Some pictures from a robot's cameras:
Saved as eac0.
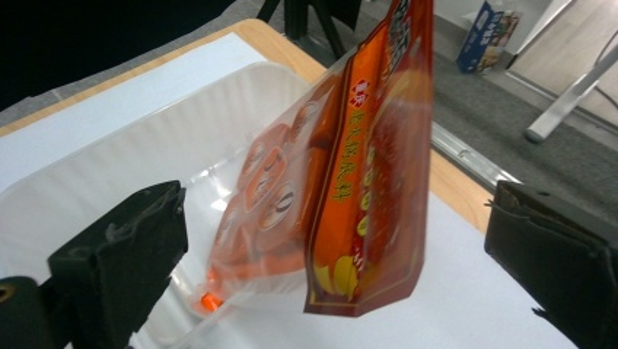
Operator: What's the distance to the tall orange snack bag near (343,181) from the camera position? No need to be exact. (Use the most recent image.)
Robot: 156mm
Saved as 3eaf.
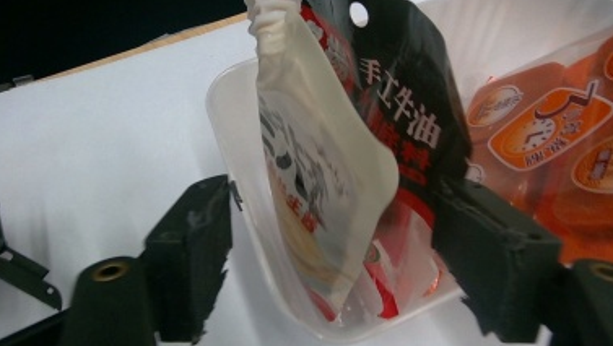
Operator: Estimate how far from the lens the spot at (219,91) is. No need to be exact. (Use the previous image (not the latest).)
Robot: 272mm
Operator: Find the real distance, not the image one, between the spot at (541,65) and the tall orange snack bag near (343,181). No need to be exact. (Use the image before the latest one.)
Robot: 1723mm
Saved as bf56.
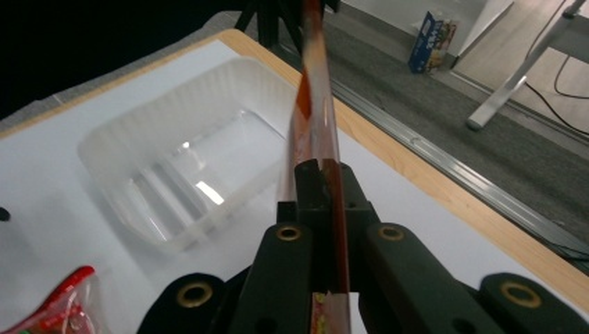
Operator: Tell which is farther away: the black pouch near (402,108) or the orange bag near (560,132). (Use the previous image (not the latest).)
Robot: the orange bag
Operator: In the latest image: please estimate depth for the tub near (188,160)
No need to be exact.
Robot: 411mm
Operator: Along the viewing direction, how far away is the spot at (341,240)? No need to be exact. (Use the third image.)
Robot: 74mm
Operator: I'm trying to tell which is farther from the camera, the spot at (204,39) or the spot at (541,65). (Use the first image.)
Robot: the spot at (541,65)
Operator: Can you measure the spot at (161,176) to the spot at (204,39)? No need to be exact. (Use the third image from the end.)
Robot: 276mm
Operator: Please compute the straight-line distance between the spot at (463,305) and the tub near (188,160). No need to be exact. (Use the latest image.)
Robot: 401mm
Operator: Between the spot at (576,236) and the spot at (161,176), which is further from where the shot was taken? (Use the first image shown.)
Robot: the spot at (161,176)
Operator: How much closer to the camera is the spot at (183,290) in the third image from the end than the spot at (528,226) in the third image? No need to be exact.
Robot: 822mm
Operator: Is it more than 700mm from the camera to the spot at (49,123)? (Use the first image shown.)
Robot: no
